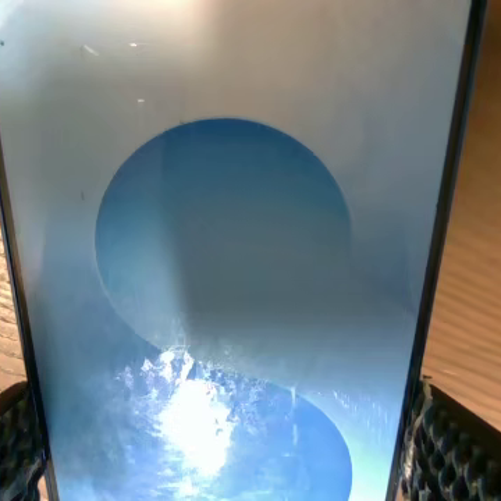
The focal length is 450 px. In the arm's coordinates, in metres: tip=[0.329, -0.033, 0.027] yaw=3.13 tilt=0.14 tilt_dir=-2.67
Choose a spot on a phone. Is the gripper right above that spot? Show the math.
Phone: pixel (226, 132)
Spot straight below the gripper: (223, 411)
Offset right in the picture ≈ -0.001 m
Offset up in the picture ≈ 0.058 m
Picture right, in the arm's axes = (cos(yaw), sin(yaw)) = (cos(3.13), sin(3.13)) = (-1.000, 0.012)
Picture up, in the arm's axes = (-sin(yaw), cos(yaw)) = (-0.012, -1.000)
Move = offset right × picture right + offset up × picture up = -0.001 × (-1.000, 0.012) + 0.058 × (-0.012, -1.000) = (0.000, -0.058) m
New position = tip + move = (0.329, -0.033) + (0.000, -0.058) = (0.329, -0.091) m
Distance to move = √(0.000² + (-0.058)²) = 0.058 m
Lined up (within 0.02 m)? 0.058 ≥ 0.02, so no
